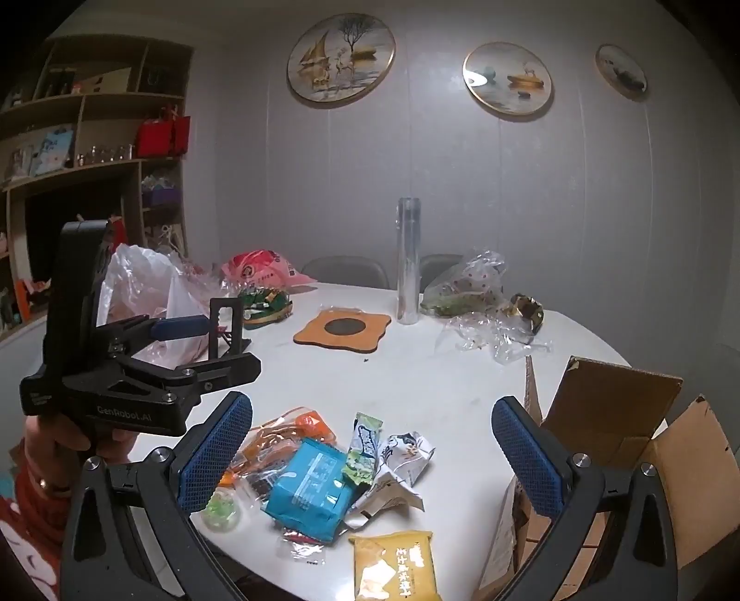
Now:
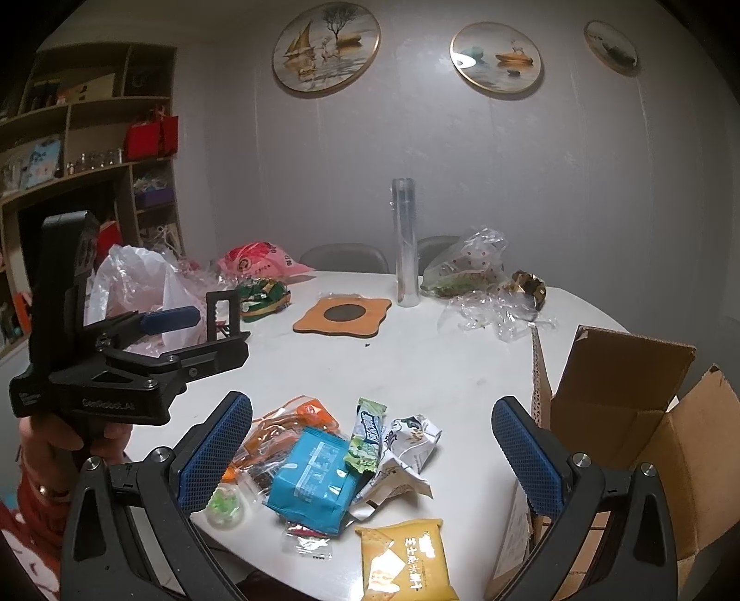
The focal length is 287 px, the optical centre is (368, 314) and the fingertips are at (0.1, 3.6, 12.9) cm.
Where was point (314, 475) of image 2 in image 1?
[312, 484]
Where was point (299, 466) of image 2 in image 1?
[297, 475]
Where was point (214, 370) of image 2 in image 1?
[228, 385]
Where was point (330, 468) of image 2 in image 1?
[327, 478]
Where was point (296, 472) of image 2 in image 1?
[295, 481]
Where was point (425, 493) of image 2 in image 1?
[417, 506]
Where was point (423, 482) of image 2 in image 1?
[416, 495]
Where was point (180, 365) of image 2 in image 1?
[196, 379]
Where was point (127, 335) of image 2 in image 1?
[137, 340]
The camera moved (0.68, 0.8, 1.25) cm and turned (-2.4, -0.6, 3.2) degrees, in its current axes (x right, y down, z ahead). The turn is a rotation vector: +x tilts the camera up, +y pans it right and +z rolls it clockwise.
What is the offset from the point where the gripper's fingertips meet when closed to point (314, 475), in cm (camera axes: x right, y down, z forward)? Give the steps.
Match in image 1: (312, 484)
Lens distortion: large, but it has little effect on this depth
With the camera's turn undone = (312, 484) rotated by (2.4, 0.6, -3.2) degrees = (325, 471)
Shift in x = 325 − 314 = 11 px
Pixels from centre = 325 − 368 = -43 px
Depth = (focal length × move right − pixels from centre × move ahead) / shift = (287 × 0.68 − (-43) × 1.25) / 11 = (195.16 − (-53.75)) / 11 = 248.91 / 11 = 22.6 cm
Right of the camera ≈ -4.9 cm
Down from the camera ≈ 14.5 cm
Offset = (right, down, depth) − fingertips = (-4.9, 14.5, 22.6) − (0.1, 3.6, 12.9) = (-5.0, 10.9, 9.7) cm
Between the fingers? no
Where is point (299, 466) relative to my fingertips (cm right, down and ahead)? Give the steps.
Match in image 1: (297, 475)
Lens distortion: too large to triangulate
Estimated depth ≈ 22.4 cm
Right of the camera ≈ -6.2 cm
Down from the camera ≈ 13.5 cm
Offset = (right, down, depth) − fingertips = (-6.2, 13.5, 22.4) − (0.1, 3.6, 12.9) = (-6.3, 9.9, 9.5) cm
Between the fingers? no
